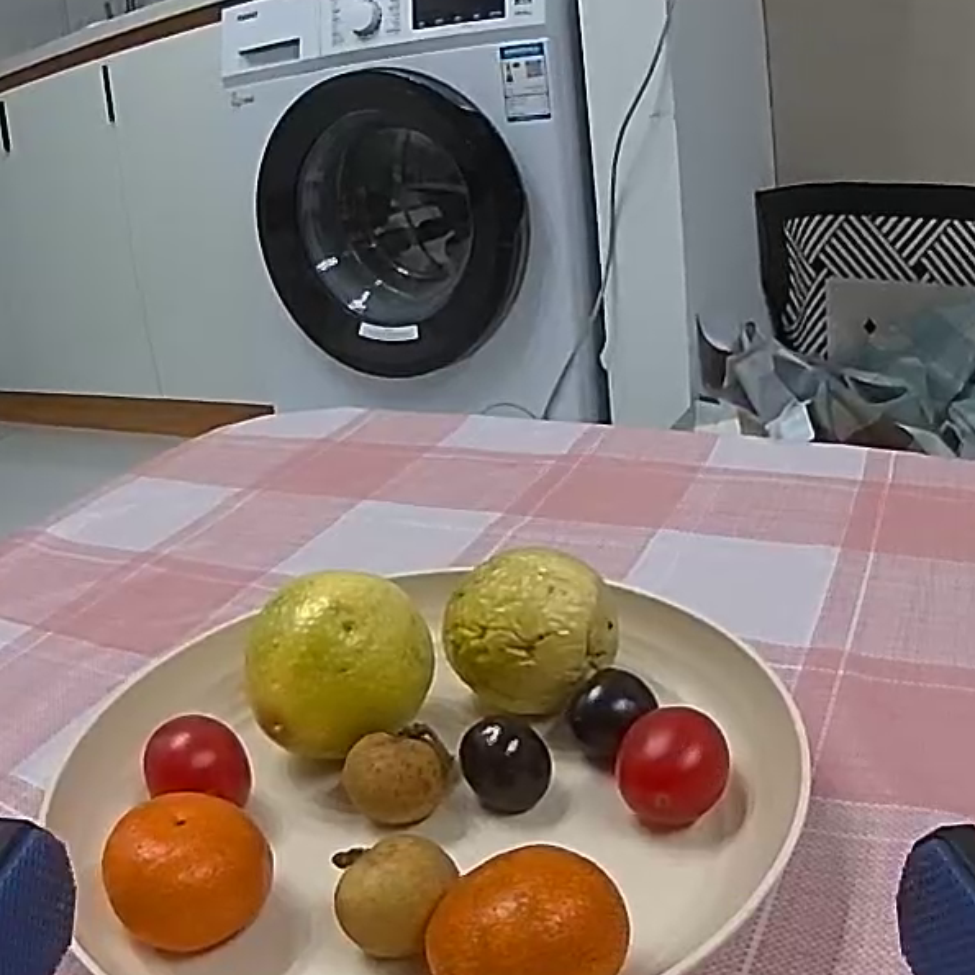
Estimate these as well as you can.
With the wrist camera held in place, toward which side should the small red tomato near (671, 774) be moved to centre it horizontally in the image? Return JSON. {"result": "left"}
Horizontally in the photo, is the path from the small red tomato near (671, 774) to the dark glossy fruit near (507, 767) to the right or to the left? Return JSON. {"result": "left"}
Which way across the photo must the small brownish-green fruit near (389, 885) be dragged so that it reaches the small red tomato near (671, 774)? Answer right or left. Return JSON. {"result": "right"}
Is the small red tomato near (671, 774) too wide to fit between gripper fingers opened all the way to 2 inches? Return JSON. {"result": false}
